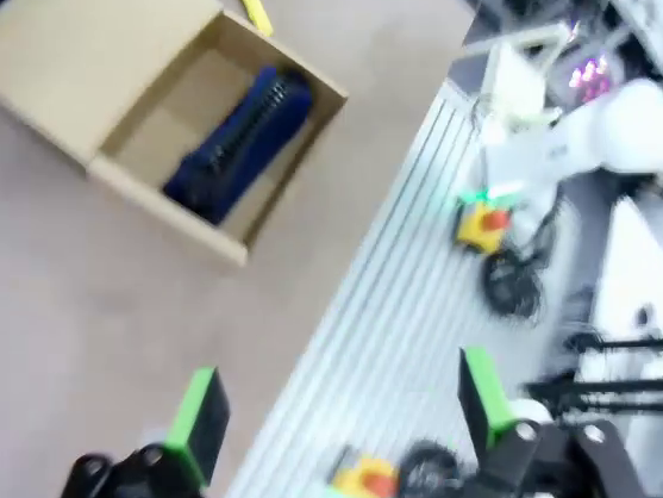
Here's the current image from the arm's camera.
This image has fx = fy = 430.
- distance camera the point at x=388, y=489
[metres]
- ~0.565 metres
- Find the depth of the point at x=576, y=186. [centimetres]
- ~215.4 centimetres
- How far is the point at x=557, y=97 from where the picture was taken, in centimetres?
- ~224.2 centimetres
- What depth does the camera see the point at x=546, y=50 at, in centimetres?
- ~114.5 centimetres
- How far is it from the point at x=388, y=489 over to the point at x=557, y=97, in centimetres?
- ~245.3 centimetres
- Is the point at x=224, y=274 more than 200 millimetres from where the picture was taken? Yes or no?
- Yes
